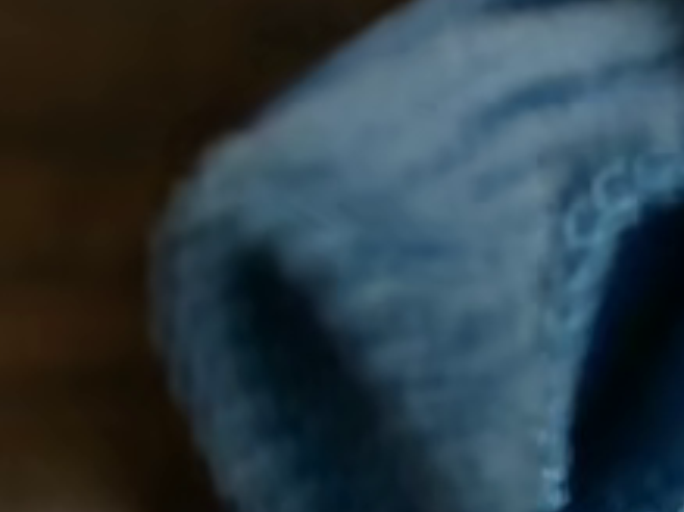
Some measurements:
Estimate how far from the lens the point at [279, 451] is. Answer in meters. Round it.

Approx. 0.08m

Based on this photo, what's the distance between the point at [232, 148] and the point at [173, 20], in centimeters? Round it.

Approx. 1cm

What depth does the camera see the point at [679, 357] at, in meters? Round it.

Approx. 0.09m

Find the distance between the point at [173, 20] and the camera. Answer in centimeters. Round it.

Approx. 8cm

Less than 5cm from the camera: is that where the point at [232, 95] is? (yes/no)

No

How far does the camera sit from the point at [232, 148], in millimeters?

Approx. 83mm

